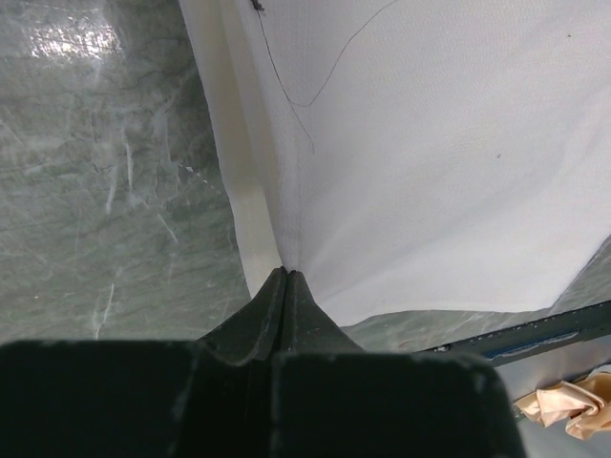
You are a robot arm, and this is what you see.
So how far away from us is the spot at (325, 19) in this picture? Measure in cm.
11.9cm.

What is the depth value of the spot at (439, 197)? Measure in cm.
19.2cm.

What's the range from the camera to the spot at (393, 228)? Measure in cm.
19.9cm.

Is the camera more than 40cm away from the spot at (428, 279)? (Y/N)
N.

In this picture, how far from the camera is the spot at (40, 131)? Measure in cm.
12.3cm.

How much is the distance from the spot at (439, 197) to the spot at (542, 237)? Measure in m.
0.111m.

